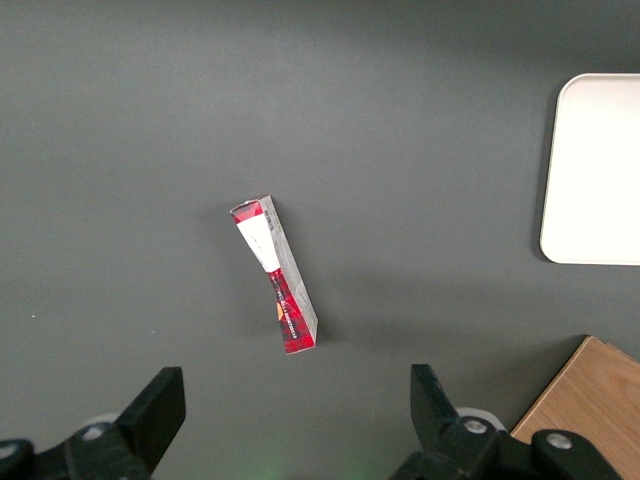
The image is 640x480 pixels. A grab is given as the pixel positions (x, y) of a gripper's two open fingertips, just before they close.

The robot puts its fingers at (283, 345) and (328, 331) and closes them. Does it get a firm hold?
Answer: No

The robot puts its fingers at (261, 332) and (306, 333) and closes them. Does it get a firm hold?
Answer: No

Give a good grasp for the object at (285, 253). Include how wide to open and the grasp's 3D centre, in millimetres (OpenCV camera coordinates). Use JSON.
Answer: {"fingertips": [[265, 293], [297, 252]], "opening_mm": 74, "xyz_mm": [-57, 38, 529]}

